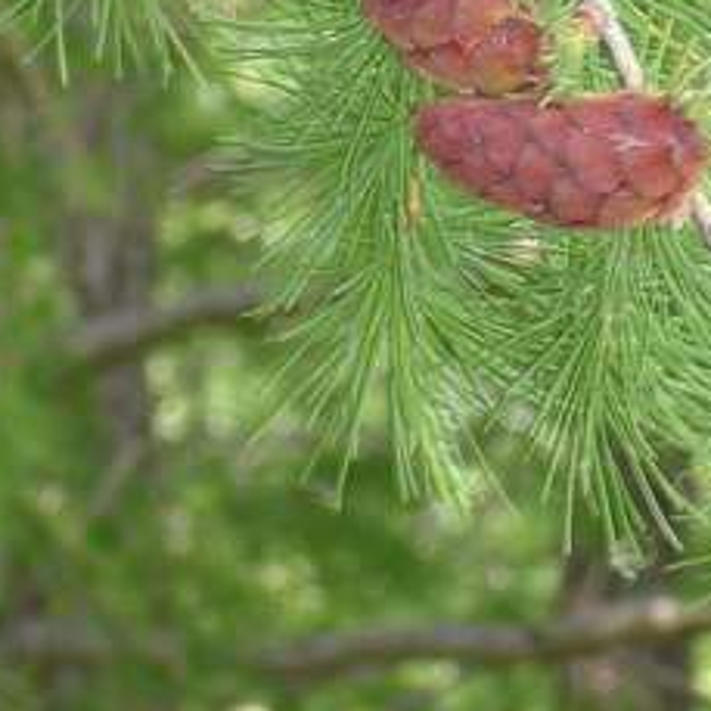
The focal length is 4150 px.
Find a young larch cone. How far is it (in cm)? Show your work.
Position in the image: (569, 156)
Edge pixels: (420, 141), (700, 169)
Size in pixels = √((700 - 420)² + (169 - 141)²) = 281 px
Actual size ≈ 2.7 cm
Distance from the camera = focal length × actual size / size in pixels = 4150 × 2.7 / 281 = 39.9 cm
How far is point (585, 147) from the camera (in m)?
0.398
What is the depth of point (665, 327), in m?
0.423
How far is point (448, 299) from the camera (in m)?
0.451
